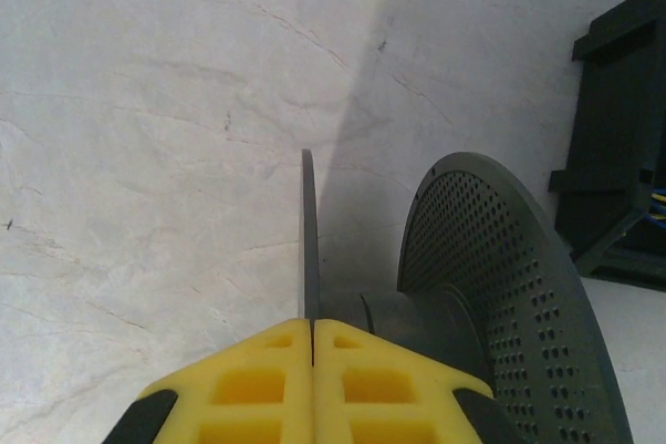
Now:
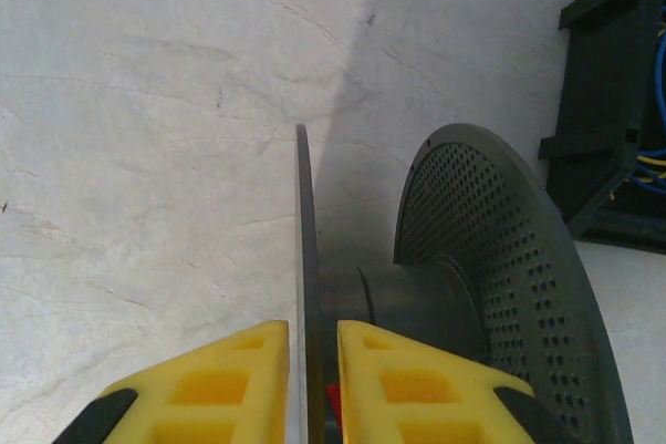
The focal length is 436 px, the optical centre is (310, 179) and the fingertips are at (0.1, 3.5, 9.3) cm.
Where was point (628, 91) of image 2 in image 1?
[643, 131]
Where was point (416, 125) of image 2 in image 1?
[425, 154]
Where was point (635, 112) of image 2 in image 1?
[650, 153]
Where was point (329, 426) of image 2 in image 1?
out of view
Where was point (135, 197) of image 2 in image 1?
[140, 218]
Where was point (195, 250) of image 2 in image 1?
[198, 274]
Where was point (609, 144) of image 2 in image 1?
[622, 183]
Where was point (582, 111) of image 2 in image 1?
[594, 146]
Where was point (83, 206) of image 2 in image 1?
[88, 226]
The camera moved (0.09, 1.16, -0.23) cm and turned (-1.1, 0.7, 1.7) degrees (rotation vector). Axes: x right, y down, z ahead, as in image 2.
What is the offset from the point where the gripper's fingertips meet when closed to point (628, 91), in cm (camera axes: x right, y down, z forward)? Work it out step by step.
In image 1: (643, 131)
Lens distortion: small
Corrected for the turn = (643, 131) rotated by (1.1, -0.7, -1.7) degrees = (634, 113)
Parallax in y = 113 - 91 = 22 px
Pixels from centre = 113 - 179 = -66 px
Depth = (focal length * move down - pixels from centre * move ahead) / parallax = (436 * 1.16 - (-66) * (-0.23)) / 22 = (505.76 - 15.18) / 22 = 490.58 / 22 = 22.3 cm
Right of the camera ≈ 16.5 cm
Down from the camera ≈ -4.6 cm
From the fingertips = (right, down, depth) - fingertips = (16.5, -4.6, 22.3) - (0.1, 3.5, 9.3) = (16.4, -8.1, 13.0) cm
Between the fingers? no
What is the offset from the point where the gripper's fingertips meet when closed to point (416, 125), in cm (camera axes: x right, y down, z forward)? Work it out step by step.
In image 1: (425, 154)
Lens distortion: small
Corrected for the turn = (425, 154) rotated by (1.1, -0.7, -1.7) degrees = (419, 142)
Parallax in y = 142 - 125 = 17 px
Pixels from centre = 142 - 179 = -37 px
Depth = (focal length * move down - pixels from centre * move ahead) / parallax = (436 * 1.16 - (-37) * (-0.23)) / 17 = (505.76 - 8.51) / 17 = 497.25 / 17 = 29.2 cm
Right of the camera = (x - centre x) * depth / focal length = (416 - 310) * 29.2 / 436 = 7.1 cm
Down from the camera = (y - centre y) * depth / focal length = (125 - 179) * 29.2 / 436 = -3.6 cm
From the fingertips = (right, down, depth) - fingertips = (7.1, -3.6, 29.2) - (0.1, 3.5, 9.3) = (7.0, -7.1, 19.9) cm
Between the fingers? no
